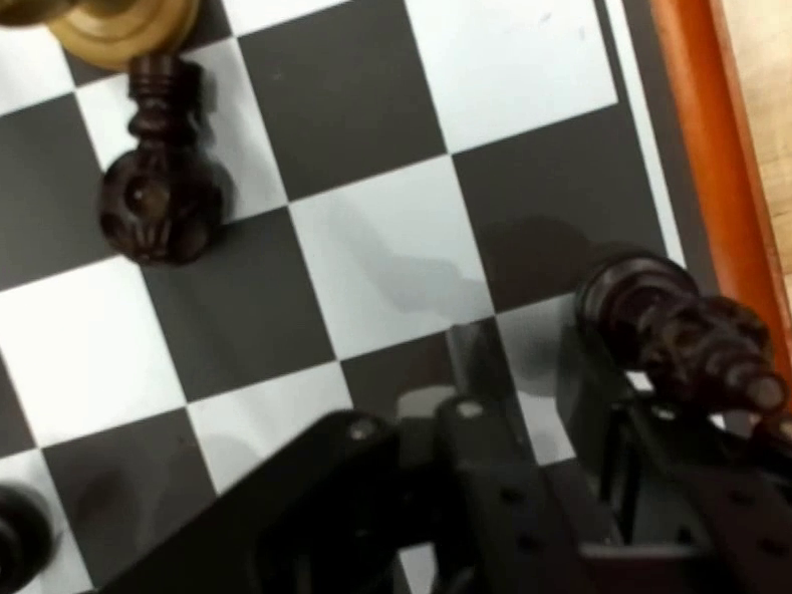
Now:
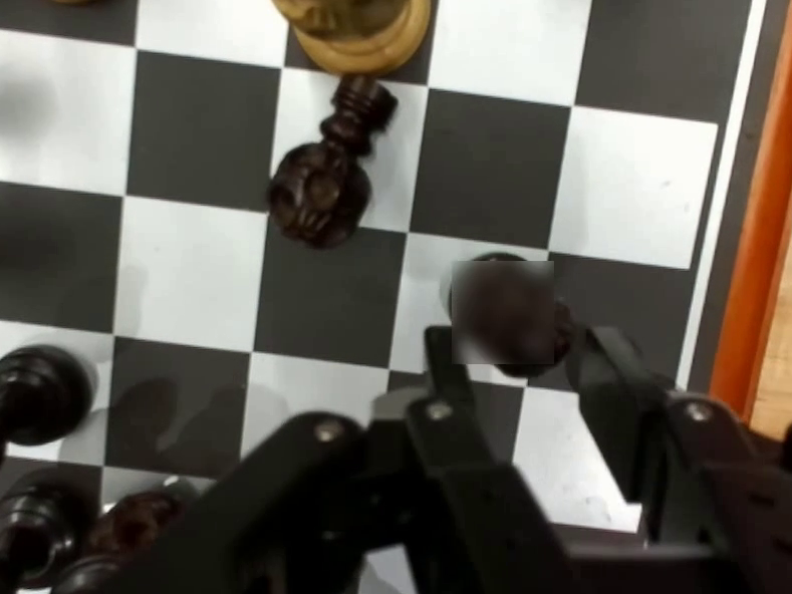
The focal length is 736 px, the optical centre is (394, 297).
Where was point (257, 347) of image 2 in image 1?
[190, 397]
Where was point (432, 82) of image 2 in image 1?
[237, 30]
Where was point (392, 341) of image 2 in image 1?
[328, 329]
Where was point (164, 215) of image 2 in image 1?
[29, 300]
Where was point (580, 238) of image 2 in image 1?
[481, 120]
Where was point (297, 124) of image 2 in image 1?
[114, 142]
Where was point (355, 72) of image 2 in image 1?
[140, 55]
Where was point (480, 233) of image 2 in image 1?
[365, 169]
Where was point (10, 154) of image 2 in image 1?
out of view
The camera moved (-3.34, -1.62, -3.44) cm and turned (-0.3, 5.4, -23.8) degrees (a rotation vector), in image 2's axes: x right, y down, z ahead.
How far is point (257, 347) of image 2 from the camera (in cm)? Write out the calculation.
Match in image 1: (190, 397)
Lens distortion: small
Without the rotation = (190, 397) rotated by (0.3, -5.4, 23.8) degrees = (92, 288)
Disparity in x = 92 - 257 = -165 px
Pixels from centre = 92 - 394 = -302 px
Depth = (focal length * move right - pixels from centre * move ahead) / disparity = (736 * (-3.34) - (-302) * (-3.44)) / (-165) = (-2458.24 - 1038.88) / (-165) = -3497.12 / (-165) = 21.2 cm
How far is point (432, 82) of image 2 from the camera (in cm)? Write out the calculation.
Match in image 1: (237, 30)
Lens distortion: small
Without the rotation = (237, 30) rotated by (0.3, -5.4, 23.8) degrees = (290, -35)
Disparity in x = 290 - 432 = -142 px
Pixels from centre = 290 - 394 = -104 px
Depth = (focal length * move right - pixels from centre * move ahead) / disparity = (736 * (-3.34) - (-104) * (-3.44)) / (-142) = (-2458.24 - 357.76) / (-142) = -2816 / (-142) = 19.8 cm
